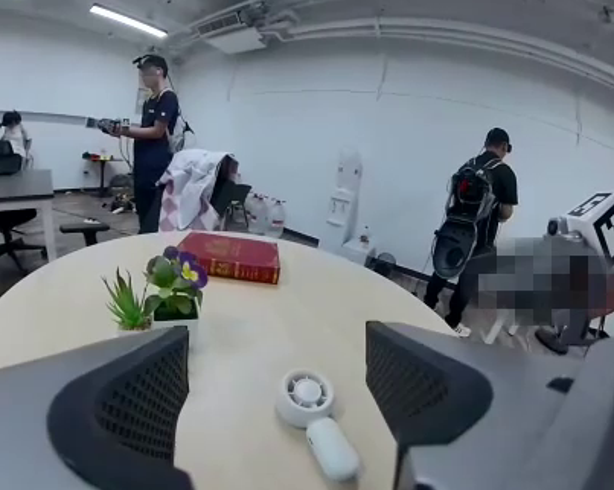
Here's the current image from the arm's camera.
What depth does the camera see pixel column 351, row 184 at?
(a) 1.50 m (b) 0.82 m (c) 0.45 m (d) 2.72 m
d
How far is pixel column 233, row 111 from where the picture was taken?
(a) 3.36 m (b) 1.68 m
a
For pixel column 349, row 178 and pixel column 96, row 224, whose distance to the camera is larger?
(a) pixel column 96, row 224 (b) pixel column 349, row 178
b
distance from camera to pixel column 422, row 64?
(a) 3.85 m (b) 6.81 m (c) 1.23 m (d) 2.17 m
d
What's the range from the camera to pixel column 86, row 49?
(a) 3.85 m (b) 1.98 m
b
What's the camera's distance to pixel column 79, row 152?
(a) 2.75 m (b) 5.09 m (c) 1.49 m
a
